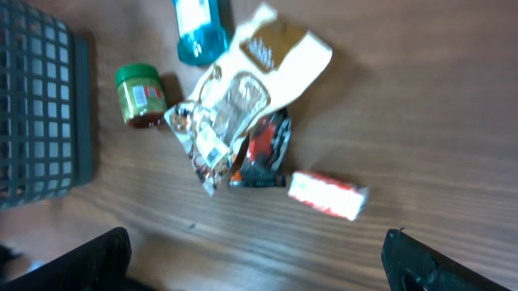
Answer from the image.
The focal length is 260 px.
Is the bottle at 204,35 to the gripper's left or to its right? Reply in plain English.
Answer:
To grasp the bottle at 204,35, the jaws have to slide left.
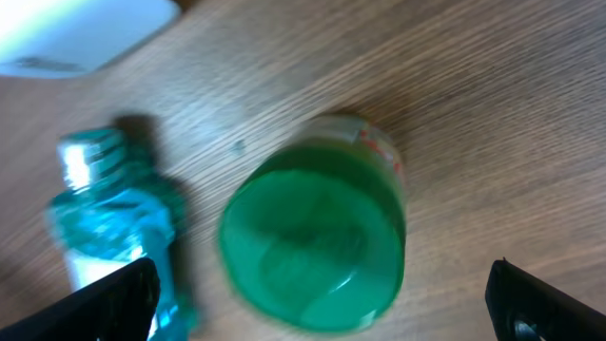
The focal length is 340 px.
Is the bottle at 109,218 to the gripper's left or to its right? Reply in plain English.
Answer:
To grasp the bottle at 109,218, the jaws have to slide left.
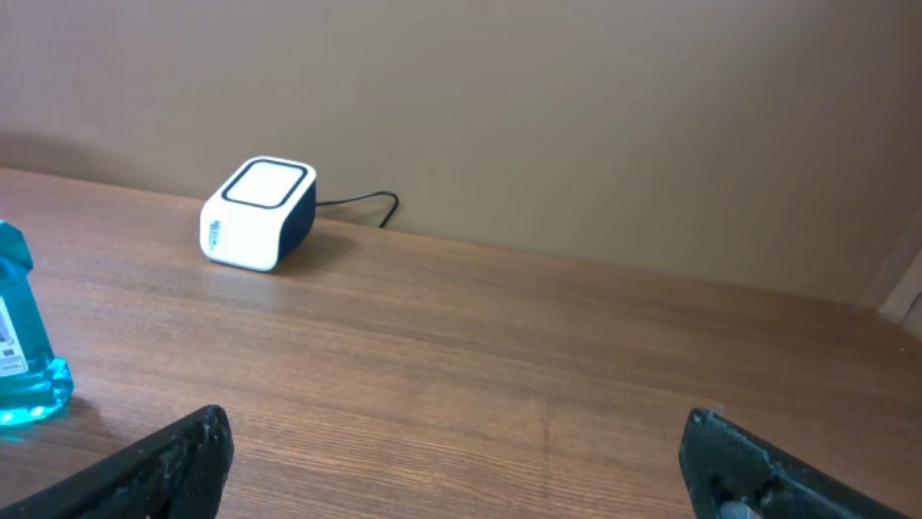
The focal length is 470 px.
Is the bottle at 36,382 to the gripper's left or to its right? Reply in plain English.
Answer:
To grasp the bottle at 36,382, the jaws have to slide left.
